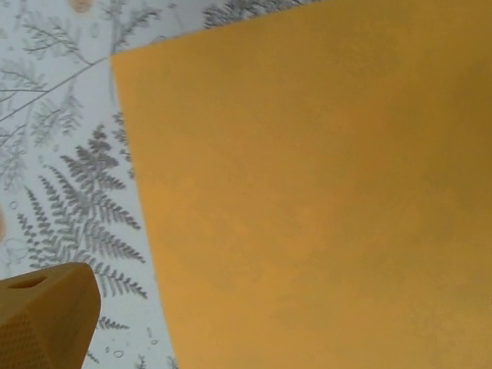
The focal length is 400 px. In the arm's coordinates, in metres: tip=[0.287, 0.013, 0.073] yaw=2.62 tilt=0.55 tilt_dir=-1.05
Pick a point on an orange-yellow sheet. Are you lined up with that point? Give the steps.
Orange-yellow sheet: pixel (346, 157)
Where the gripper would land: (369, 208)
Gap right in the image ≈ -0.008 m
Gap up in the image ≈ 0.017 m
Image right, in the arm's axes = (cos(yaw), sin(yaw)) = (cos(2.62), sin(2.62)) = (-0.867, 0.498)
Image up, in the arm's axes = (-sin(yaw), cos(yaw)) = (-0.498, -0.867)
Move = gap right × image right + gap up × image up = -0.008 × (-0.867, 0.498) + 0.017 × (-0.498, -0.867) = (-0.002, -0.019) m
Target = tip + move = (0.287, 0.013) + (-0.002, -0.019) = (0.285, -0.006) m
Distance to move = √((-0.002)² + (-0.019)²) = 0.019 m
Lined up (within 0.02 m)? 0.019 < 0.02, so yes
